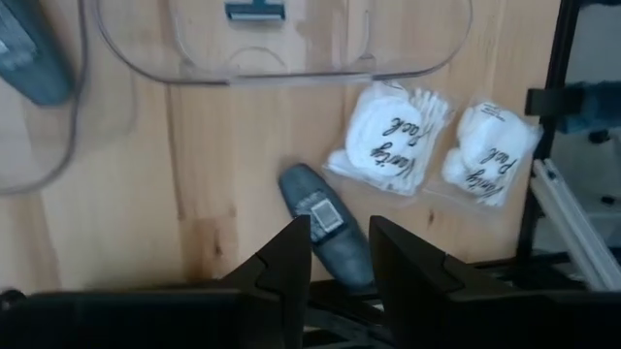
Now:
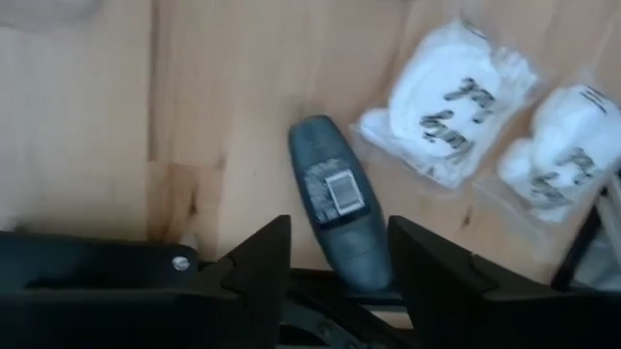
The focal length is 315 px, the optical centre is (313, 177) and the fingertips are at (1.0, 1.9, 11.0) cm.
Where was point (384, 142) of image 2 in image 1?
[349, 172]
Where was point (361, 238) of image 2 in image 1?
[346, 246]
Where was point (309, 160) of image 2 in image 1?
[296, 197]
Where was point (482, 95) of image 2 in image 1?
[409, 127]
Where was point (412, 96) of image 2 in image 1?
[360, 137]
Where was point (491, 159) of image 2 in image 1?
[433, 168]
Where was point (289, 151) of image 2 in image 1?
[281, 193]
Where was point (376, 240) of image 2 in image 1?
[358, 245]
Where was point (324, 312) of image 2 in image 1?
[332, 310]
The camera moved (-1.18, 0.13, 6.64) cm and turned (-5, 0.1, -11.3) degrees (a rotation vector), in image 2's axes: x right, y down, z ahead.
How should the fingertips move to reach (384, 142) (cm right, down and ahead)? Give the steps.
Match in image 1: (349, 172)
Lens distortion: small
Corrected for the turn = (349, 172) rotated by (5, -0.1, 11.3) degrees = (352, 152)
Disparity in x = 352 - 384 = -32 px
Pixels from centre = 352 - 313 = 39 px
Depth = (focal length * move right - pixels from centre * move ahead) / disparity = (315 * (-1.18) - 39 * 6.64) / (-32) = (-371.7 - 258.96) / (-32) = -630.66 / (-32) = 19.7 cm
Right of the camera = (x - centre x) * depth / focal length = (384 - 313) * 19.7 / 315 = 4.4 cm
Down from the camera = (y - centre y) * depth / focal length = (142 - 177) * 19.7 / 315 = -2.2 cm
Offset = (right, down, depth) - fingertips = (4.4, -2.2, 19.7) - (1.0, 1.9, 11.0) = (3.4, -4.1, 8.7) cm
Between the fingers? no
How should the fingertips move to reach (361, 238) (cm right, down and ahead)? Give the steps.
Match in image 1: (346, 246)
Lens distortion: small
Corrected for the turn = (346, 246) rotated by (5, -0.1, 11.3) degrees = (334, 223)
Disparity in x = 334 - 361 = -27 px
Pixels from centre = 334 - 313 = 21 px
Depth = (focal length * move right - pixels from centre * move ahead) / disparity = (315 * (-1.18) - 21 * 6.64) / (-27) = (-371.7 - 139.44) / (-27) = -511.14 / (-27) = 18.9 cm
Right of the camera = (x - centre x) * depth / focal length = (361 - 313) * 18.9 / 315 = 2.9 cm
Down from the camera = (y - centre y) * depth / focal length = (238 - 177) * 18.9 / 315 = 3.7 cm
Offset = (right, down, depth) - fingertips = (2.9, 3.7, 18.9) - (1.0, 1.9, 11.0) = (1.9, 1.8, 7.9) cm
Between the fingers? no
